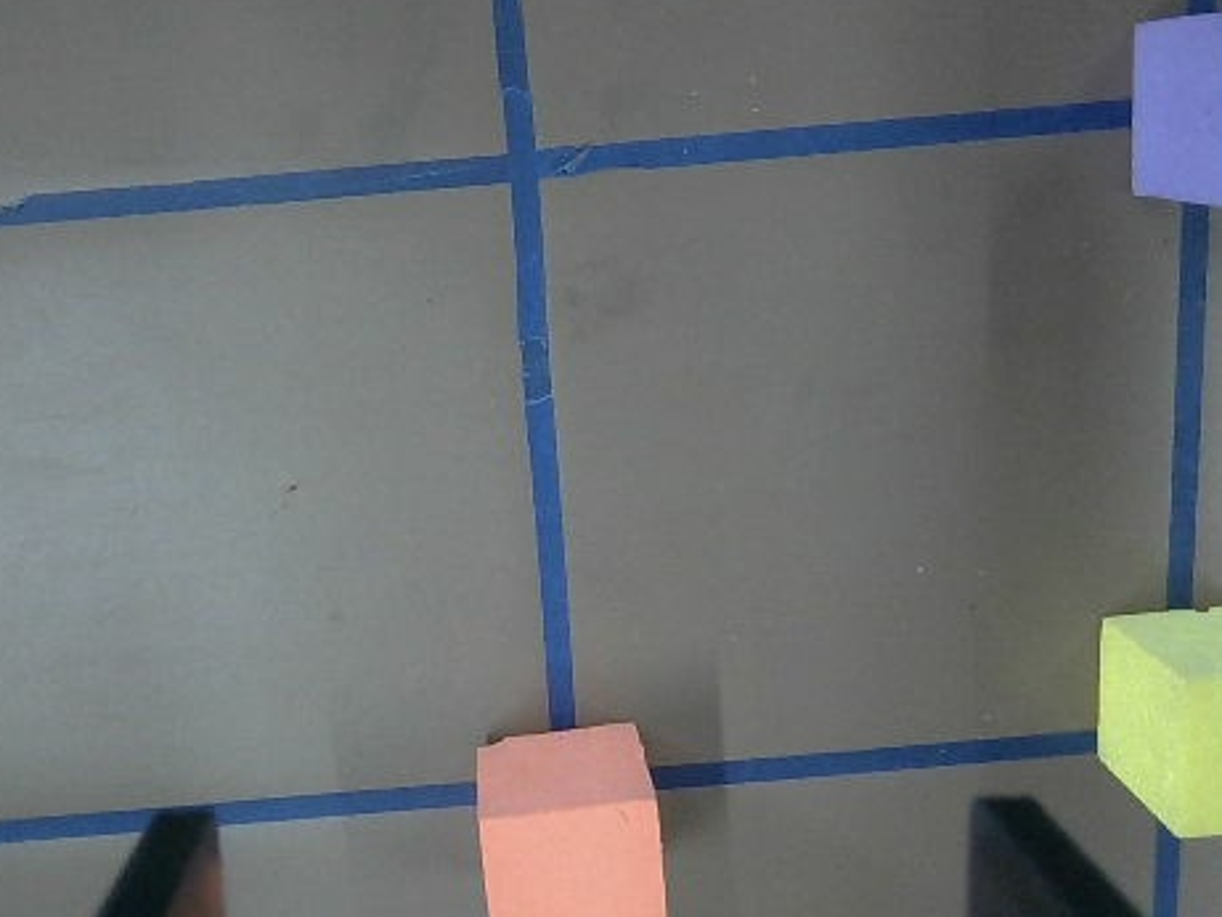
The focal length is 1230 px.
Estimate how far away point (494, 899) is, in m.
0.42
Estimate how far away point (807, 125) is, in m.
0.43
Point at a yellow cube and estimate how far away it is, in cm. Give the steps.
Pixel: (1218, 703)
Edges: (1218, 608), (1218, 833)
Span in the image = 833 − 608 = 225 px
Real span ≈ 8.2 cm
Depth = focal length × real span / span in the image = 1230 × 8.2 / 225 = 44.8 cm
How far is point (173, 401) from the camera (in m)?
0.45
